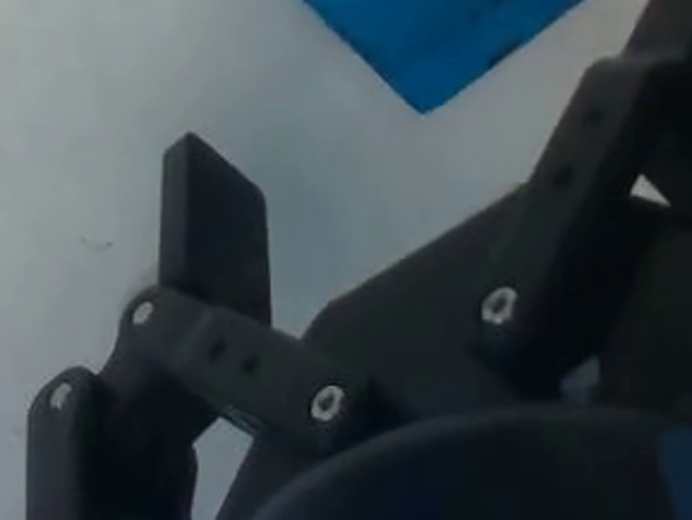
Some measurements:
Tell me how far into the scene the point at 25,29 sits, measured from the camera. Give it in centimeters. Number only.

33.5

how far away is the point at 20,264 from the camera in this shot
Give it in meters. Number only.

0.378

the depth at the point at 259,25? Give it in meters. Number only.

0.337

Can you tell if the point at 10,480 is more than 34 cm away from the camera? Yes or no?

Yes.

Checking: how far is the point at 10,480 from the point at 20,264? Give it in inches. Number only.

3.2

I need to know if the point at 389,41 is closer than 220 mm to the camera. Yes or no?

No.

